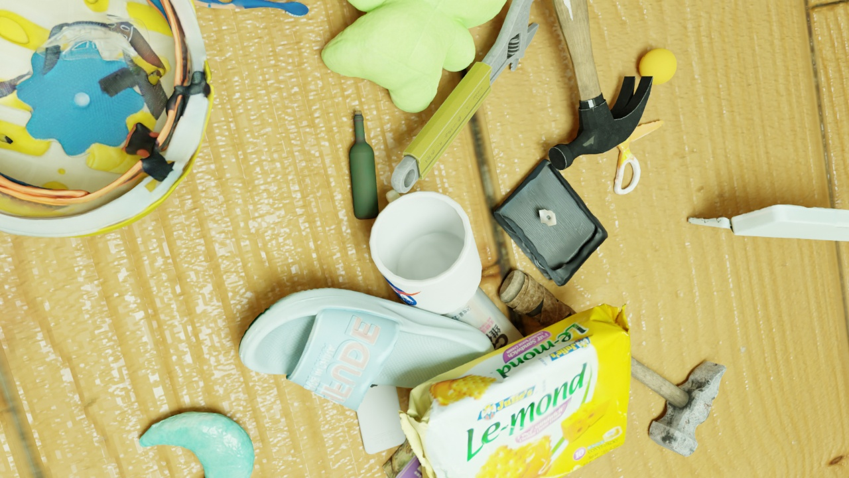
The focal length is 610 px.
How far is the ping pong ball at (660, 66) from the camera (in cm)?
69.5
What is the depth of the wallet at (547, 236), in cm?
67.0
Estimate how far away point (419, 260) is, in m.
0.53
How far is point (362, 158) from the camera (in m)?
0.59
